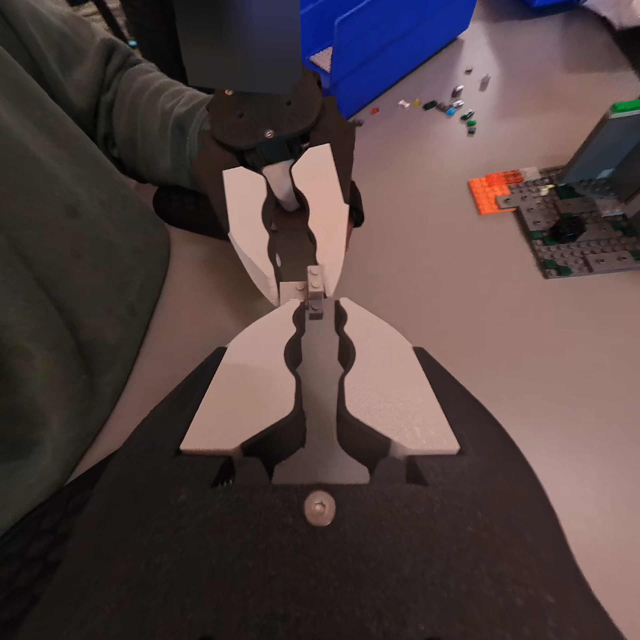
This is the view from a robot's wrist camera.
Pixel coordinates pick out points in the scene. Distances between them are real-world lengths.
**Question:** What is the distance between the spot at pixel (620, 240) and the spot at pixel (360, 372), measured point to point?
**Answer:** About 299 mm.

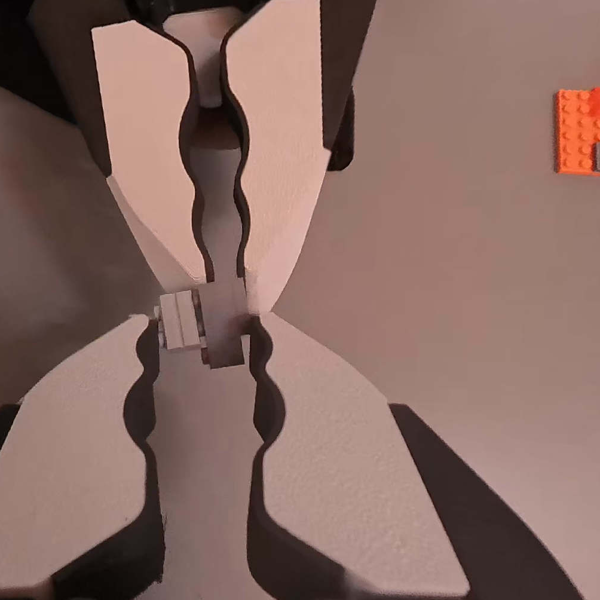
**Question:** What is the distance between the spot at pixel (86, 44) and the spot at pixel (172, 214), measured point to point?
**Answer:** About 54 mm.

